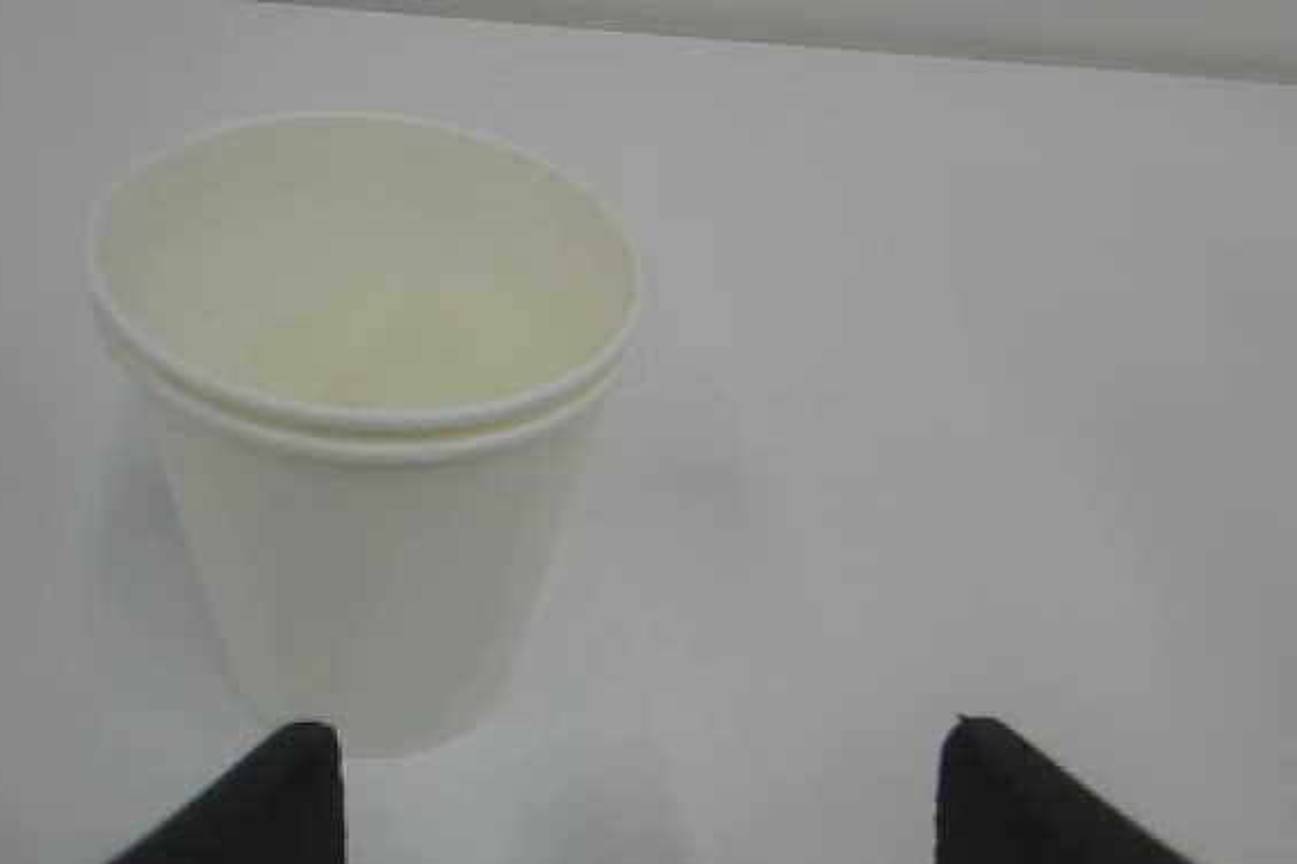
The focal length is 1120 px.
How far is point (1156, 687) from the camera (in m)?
0.239
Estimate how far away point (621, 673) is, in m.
0.220
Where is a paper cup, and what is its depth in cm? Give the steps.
Pixel: (365, 313)
Opposite edges: (298, 117), (510, 663)
Apparent size = √((510 - 298)² + (663 - 117)²) = 586 px
Actual size ≈ 9.6 cm
Distance from the camera = focal length × actual size / apparent size = 1120 × 9.6 / 586 = 18.3 cm
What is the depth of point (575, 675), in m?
0.218
